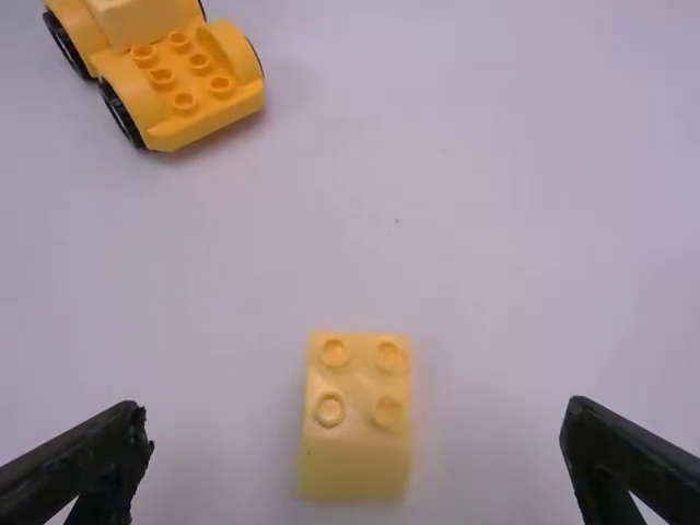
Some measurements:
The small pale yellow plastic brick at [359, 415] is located 0.028 m from the end effector's fingertips.
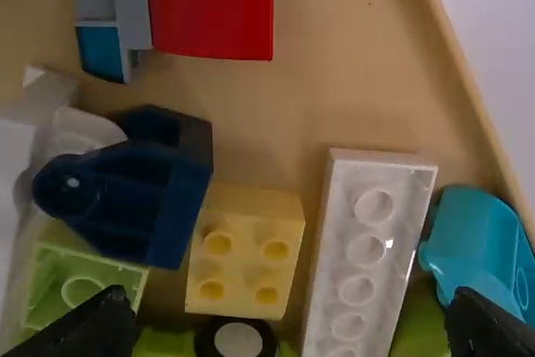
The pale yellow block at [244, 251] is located 0.037 m from the end effector's fingertips.
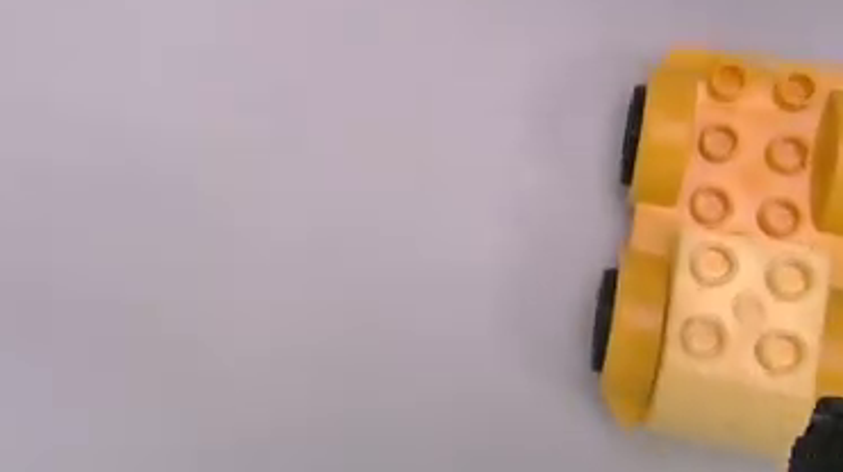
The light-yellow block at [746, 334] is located 0.129 m from the end effector's fingertips.
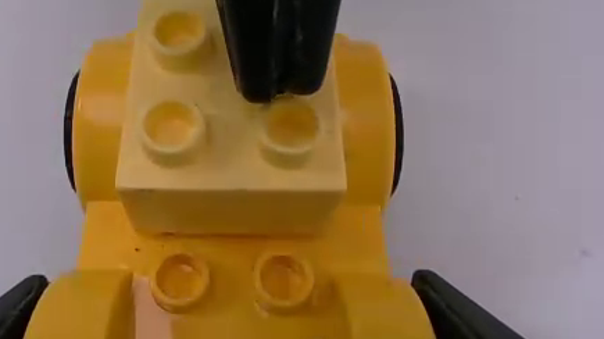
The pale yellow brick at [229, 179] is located 0.028 m from the end effector's fingertips.
